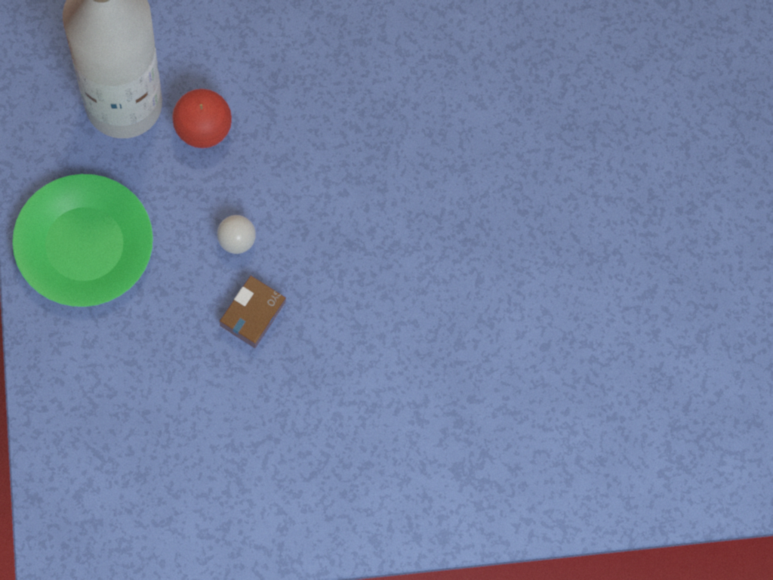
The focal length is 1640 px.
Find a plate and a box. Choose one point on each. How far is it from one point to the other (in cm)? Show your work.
Plate: at (82, 240), depth ≈ 182.6 cm
Box: at (252, 312), depth ≈ 179.8 cm
Difference across the image ≈ 20.7 cm
Depth difference = 182.6 - 179.8 = 2.8 cm
Total distance = √(difference across the image² + depth difference²) = √(20.7² + 2.8²) = 20.9 cm
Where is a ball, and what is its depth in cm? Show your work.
Position in the image: (236, 234)
Opposite edges: (217, 234), (255, 234)
Size in pixels = 255 - 217 = 38 px
Real size ≈ 4.1 cm
Depth = focal length · real size / size in pixels = 1640 · 4.1 / 38 = 176.9 cm
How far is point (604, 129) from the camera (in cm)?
191.7
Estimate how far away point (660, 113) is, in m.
1.928
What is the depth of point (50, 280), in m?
1.804
